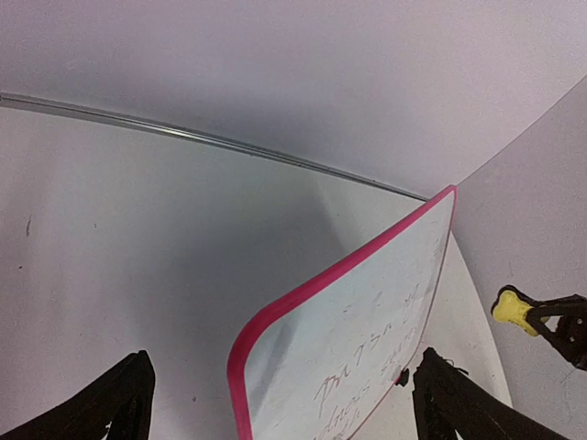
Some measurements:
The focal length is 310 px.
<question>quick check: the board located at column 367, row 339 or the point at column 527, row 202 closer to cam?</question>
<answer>board located at column 367, row 339</answer>
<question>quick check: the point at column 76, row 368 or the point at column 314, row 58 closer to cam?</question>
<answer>point at column 76, row 368</answer>
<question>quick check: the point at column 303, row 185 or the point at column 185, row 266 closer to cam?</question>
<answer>point at column 185, row 266</answer>
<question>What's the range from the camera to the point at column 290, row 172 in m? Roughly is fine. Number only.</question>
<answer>0.57</answer>
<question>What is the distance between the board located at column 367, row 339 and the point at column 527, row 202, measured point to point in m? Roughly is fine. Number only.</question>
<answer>0.75</answer>
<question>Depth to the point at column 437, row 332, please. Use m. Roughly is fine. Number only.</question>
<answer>0.54</answer>
